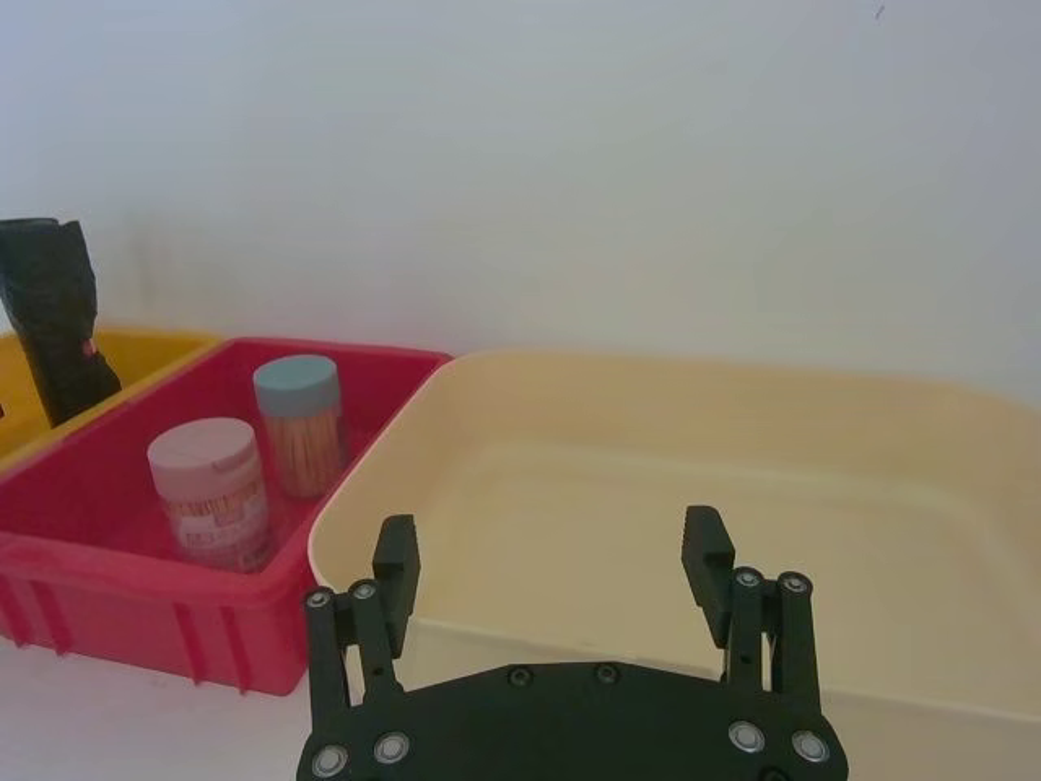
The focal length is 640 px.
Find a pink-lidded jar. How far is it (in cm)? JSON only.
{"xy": [204, 462], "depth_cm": 30.2}
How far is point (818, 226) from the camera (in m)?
0.384
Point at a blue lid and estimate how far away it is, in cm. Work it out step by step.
Location: (298, 386)
Opposite edges: (254, 385), (337, 385)
Apparent span = 337 − 254 = 83 px
Actual span ≈ 4.7 cm
Depth = focal length × actual span ÷ apparent span = 640 × 4.7 ÷ 83 = 36.2 cm
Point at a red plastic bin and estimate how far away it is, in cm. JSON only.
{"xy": [95, 584], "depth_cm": 25.7}
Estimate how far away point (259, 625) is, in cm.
25.9
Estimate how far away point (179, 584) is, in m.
0.252
